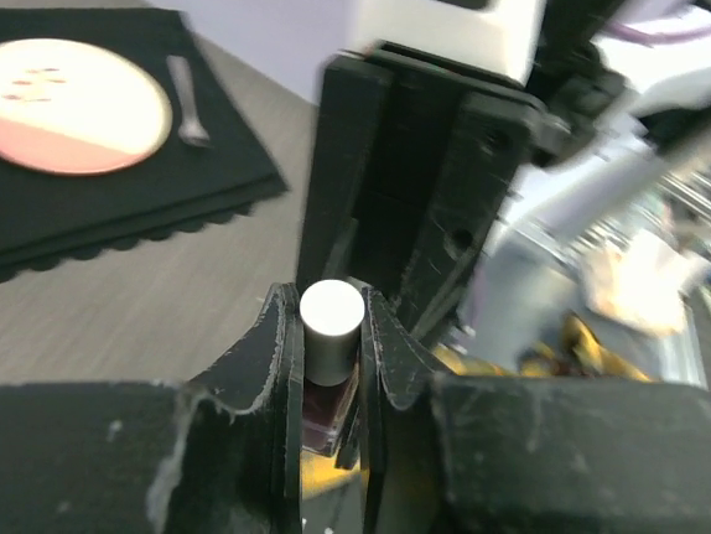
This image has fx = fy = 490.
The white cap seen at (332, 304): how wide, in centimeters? approx. 1.1cm
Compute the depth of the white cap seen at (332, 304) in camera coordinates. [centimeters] approx. 11.8cm
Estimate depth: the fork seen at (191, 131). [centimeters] approx. 60.9cm
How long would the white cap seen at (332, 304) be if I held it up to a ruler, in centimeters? approx. 2.7cm
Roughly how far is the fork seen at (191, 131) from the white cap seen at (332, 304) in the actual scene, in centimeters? approx. 54.7cm
